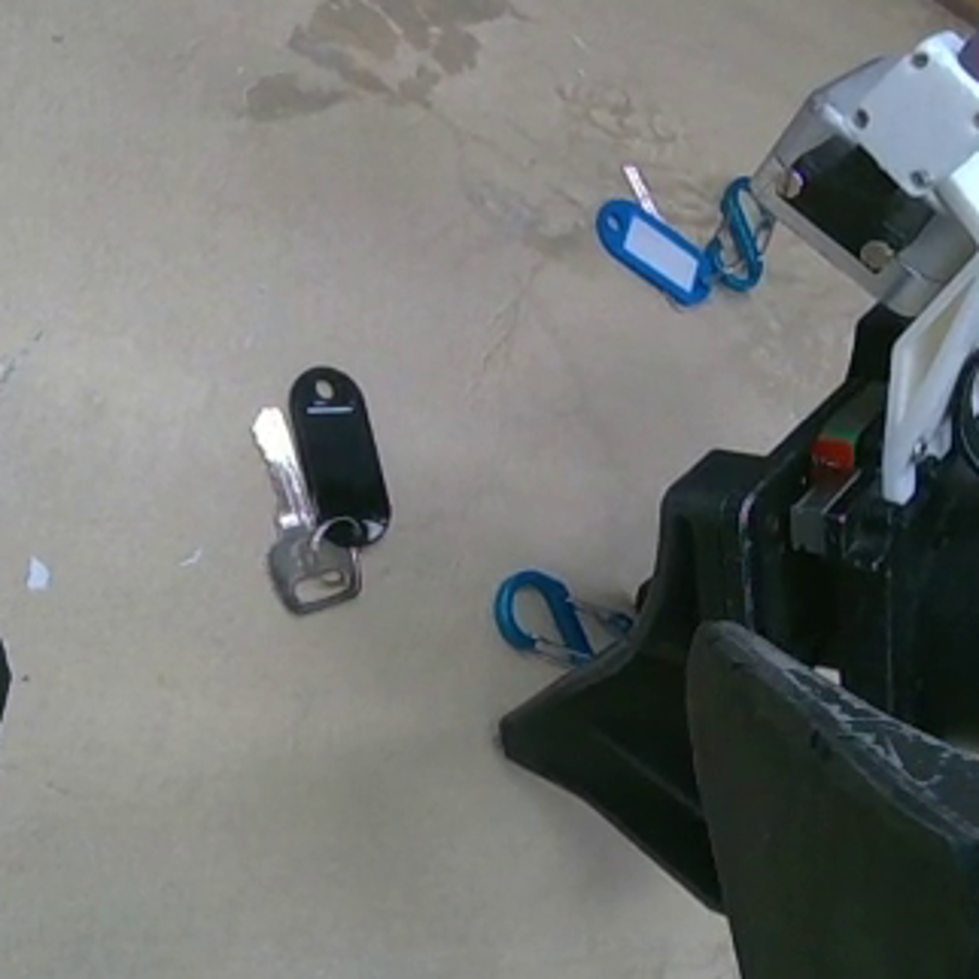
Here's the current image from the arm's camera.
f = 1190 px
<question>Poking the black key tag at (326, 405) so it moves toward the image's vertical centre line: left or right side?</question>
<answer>left</answer>
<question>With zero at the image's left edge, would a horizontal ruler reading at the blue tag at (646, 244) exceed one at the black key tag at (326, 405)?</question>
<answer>yes</answer>
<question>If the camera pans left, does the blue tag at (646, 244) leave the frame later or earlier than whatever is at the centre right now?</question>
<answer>earlier</answer>
